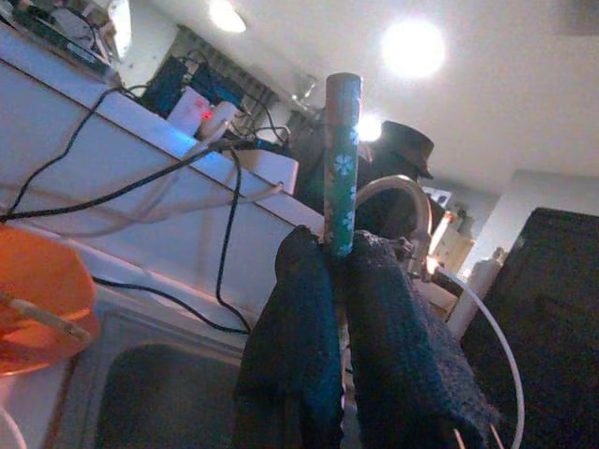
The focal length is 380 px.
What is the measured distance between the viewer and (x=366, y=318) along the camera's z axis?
6.8 cm

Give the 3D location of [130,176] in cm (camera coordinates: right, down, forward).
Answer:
(-22.0, -6.4, 47.8)

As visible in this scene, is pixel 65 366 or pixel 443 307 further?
pixel 443 307

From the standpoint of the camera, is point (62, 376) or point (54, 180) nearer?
point (62, 376)

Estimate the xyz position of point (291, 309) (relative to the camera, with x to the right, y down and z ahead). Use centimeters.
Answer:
(-0.2, 1.5, 6.7)

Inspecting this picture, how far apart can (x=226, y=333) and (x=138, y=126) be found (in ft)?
1.031

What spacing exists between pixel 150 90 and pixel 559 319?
663mm

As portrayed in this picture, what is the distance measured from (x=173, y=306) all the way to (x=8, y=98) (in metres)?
0.317

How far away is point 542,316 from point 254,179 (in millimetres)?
470

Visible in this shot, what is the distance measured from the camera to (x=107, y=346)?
1.259 ft

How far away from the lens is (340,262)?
3.73 inches

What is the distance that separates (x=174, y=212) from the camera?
516 mm

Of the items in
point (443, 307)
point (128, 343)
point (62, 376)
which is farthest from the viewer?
point (443, 307)

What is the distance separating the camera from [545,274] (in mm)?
583

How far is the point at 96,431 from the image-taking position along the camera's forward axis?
0.284m

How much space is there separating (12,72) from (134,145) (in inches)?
5.47

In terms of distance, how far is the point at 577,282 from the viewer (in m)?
0.542

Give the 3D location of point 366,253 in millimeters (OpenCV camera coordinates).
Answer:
(15, 6, 89)

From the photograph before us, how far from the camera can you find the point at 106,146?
18.00 inches

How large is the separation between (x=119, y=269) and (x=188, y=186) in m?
0.144

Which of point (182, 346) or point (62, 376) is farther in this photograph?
point (182, 346)

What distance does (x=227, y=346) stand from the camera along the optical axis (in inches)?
20.77

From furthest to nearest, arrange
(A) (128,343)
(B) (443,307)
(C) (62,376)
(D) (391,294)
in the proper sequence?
(B) (443,307) → (A) (128,343) → (C) (62,376) → (D) (391,294)
